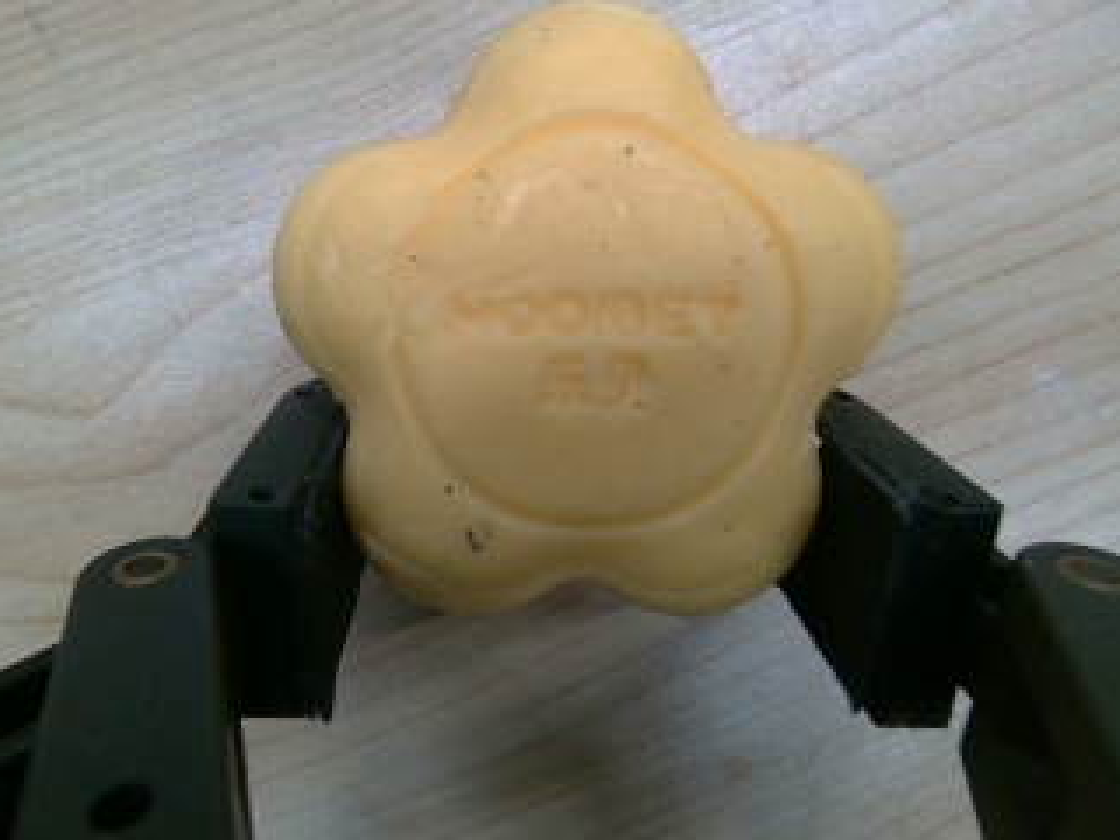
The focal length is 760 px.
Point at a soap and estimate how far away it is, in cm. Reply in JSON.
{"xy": [586, 274], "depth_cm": 6.3}
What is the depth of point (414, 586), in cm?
7.4
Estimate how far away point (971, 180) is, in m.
0.102
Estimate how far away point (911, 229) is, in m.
0.103
